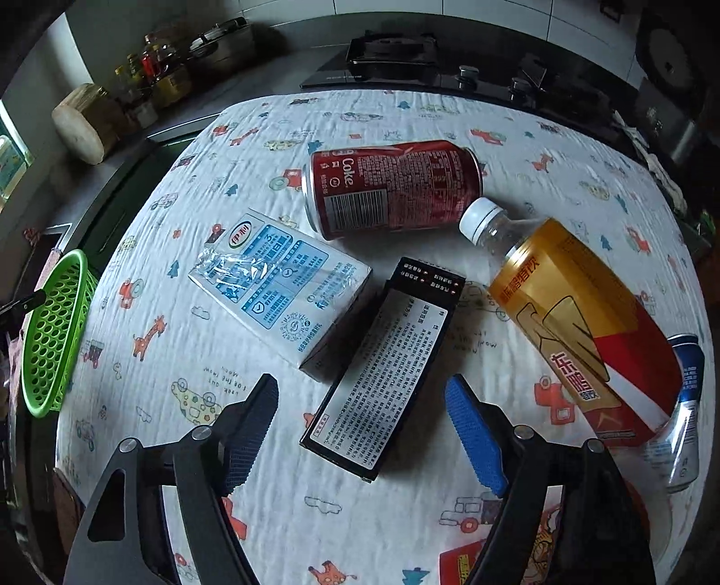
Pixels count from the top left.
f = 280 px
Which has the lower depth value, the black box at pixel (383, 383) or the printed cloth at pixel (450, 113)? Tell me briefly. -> Looks like the black box.
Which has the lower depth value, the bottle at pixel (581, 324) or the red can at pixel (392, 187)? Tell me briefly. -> Looks like the bottle.
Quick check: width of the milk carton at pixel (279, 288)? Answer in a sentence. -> That'd be about 6.2 centimeters.
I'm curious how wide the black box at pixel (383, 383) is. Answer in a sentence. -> It's about 3.9 centimeters across.
